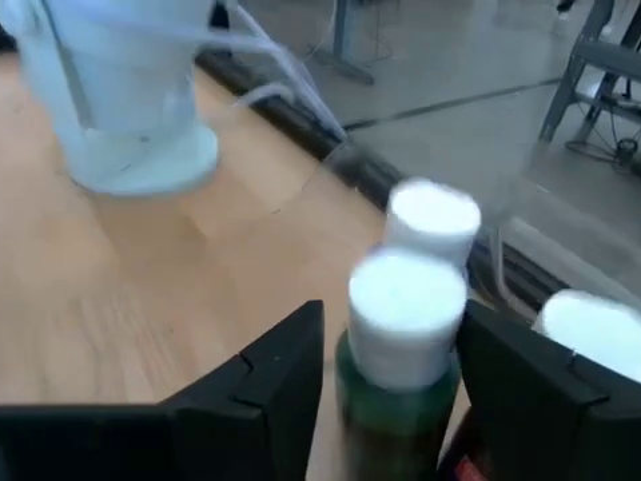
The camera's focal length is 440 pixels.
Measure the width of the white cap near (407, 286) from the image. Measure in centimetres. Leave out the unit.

2.3

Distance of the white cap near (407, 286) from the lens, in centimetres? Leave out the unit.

9.5

